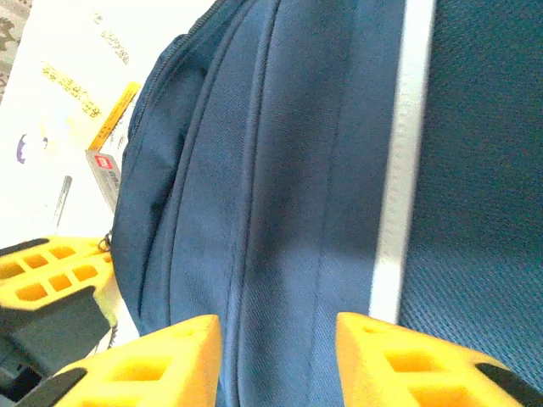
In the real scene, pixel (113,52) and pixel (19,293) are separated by 11.9 inches, point to point.
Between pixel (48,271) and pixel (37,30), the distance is 17.0 inches.
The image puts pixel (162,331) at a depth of 3.1 inches.
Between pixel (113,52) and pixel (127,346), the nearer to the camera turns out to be pixel (127,346).
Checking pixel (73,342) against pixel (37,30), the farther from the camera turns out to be pixel (37,30).
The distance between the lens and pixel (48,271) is 6.3 inches.
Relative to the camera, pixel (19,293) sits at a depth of 5.8 inches.
